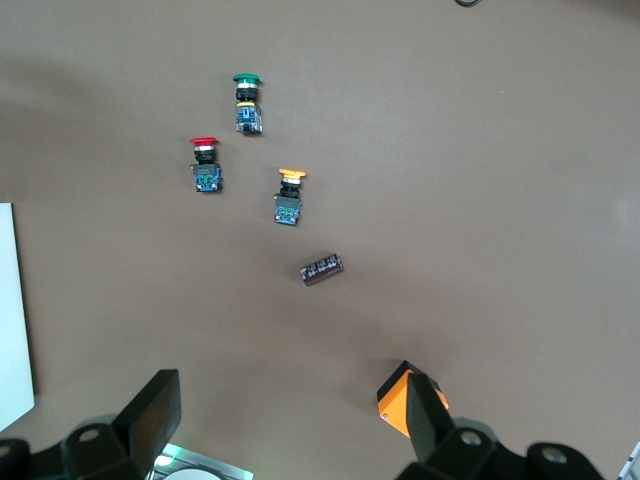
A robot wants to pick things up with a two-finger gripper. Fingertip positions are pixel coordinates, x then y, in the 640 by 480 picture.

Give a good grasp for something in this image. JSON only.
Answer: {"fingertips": [[271, 193], [308, 199]]}

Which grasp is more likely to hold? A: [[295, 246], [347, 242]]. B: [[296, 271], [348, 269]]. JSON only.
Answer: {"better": "B", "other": "misses"}

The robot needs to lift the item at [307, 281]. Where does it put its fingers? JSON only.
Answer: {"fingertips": [[316, 254], [328, 281]]}

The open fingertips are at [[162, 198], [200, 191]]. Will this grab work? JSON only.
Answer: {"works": false, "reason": "finger_hits_object"}

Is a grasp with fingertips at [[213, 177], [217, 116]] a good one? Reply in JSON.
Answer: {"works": false, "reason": "finger_hits_object"}

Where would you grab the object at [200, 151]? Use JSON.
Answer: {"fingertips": [[206, 194], [209, 134]]}

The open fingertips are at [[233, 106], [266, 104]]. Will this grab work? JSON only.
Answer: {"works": true}

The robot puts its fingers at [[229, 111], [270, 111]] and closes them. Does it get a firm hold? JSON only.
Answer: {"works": true}

